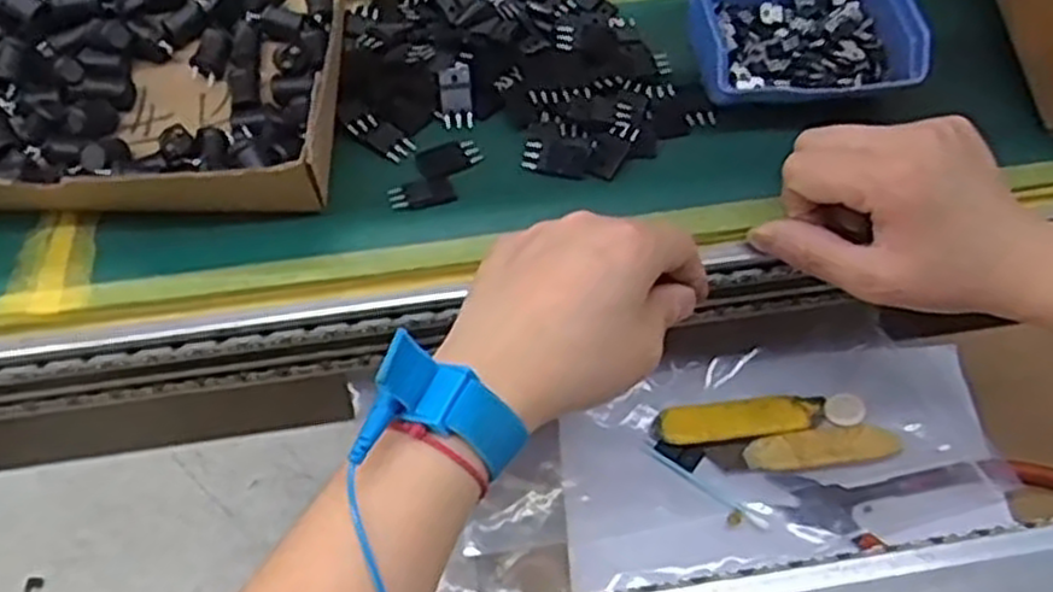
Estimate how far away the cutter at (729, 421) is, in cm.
46.5
